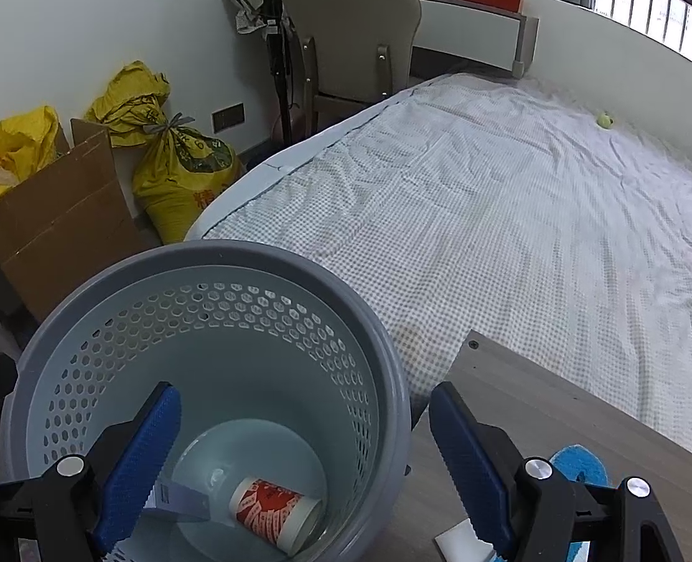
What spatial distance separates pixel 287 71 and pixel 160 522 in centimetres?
141.9

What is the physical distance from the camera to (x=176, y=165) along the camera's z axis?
110.7 centimetres

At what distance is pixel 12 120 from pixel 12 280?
1.278 feet

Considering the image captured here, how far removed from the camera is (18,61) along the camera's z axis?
628 millimetres

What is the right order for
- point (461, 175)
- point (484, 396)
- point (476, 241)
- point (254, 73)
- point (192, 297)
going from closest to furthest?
point (484, 396), point (192, 297), point (476, 241), point (461, 175), point (254, 73)

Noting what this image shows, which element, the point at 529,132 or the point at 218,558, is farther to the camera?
the point at 529,132

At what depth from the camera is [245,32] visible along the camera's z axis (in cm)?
112.3

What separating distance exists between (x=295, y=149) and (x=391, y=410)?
0.59 m

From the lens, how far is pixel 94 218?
825 mm

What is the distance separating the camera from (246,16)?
1.10m

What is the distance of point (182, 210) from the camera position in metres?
1.13

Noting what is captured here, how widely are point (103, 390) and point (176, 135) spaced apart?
103.0 centimetres

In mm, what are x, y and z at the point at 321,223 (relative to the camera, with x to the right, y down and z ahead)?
(-32, -75, 501)

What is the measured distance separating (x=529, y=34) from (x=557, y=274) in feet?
3.51

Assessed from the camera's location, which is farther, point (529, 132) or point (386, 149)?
point (529, 132)

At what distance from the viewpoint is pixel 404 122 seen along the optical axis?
29.94 inches

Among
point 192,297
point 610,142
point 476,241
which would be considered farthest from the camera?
point 610,142

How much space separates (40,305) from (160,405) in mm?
989

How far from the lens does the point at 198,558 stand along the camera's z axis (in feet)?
0.97

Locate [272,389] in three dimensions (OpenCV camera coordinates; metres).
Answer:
(-0.076, 0.114, 0.385)

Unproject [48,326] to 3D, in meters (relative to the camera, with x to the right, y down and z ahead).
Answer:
(-0.215, 0.031, 0.215)

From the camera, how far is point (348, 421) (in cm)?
28.8

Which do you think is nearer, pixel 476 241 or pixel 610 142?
pixel 476 241
